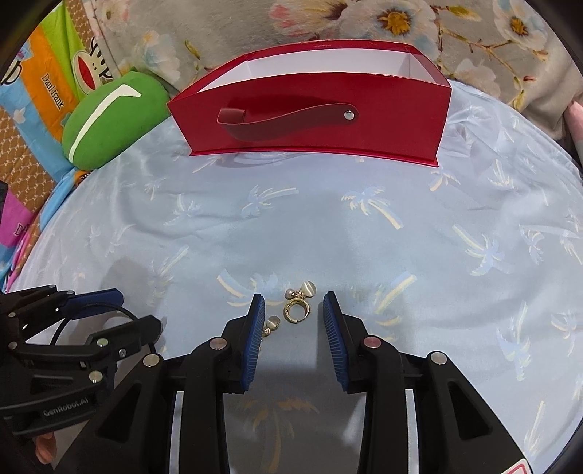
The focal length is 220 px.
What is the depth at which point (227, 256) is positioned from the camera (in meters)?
0.160

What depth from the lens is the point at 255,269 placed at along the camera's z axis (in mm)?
150

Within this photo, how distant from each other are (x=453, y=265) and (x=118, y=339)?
8.40 inches

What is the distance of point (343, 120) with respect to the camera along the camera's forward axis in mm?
192

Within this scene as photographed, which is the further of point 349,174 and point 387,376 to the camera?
point 349,174

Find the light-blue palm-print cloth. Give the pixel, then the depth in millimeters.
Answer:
(328, 226), 164 millimeters

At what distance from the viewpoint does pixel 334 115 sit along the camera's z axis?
7.40 inches

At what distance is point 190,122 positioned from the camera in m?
0.240

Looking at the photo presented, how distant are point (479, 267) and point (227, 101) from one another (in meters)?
0.281

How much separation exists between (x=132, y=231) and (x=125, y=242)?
0.015 meters

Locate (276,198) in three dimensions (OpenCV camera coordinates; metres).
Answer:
(-0.014, -0.041, 0.193)

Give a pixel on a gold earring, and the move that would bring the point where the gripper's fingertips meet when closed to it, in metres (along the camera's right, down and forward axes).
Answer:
(298,309), offset (0.002, 0.001, -0.001)

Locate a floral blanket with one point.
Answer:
(401,28)

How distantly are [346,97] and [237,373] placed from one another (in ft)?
0.716

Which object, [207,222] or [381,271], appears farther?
[207,222]

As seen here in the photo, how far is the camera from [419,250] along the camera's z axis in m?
0.139

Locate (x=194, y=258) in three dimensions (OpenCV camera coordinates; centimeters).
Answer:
(-7.7, 1.0, 16.4)

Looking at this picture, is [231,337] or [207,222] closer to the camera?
[231,337]

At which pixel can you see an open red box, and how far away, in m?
(309, 116), 0.188 m

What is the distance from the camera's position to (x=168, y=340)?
0.407ft

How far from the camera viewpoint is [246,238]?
169mm
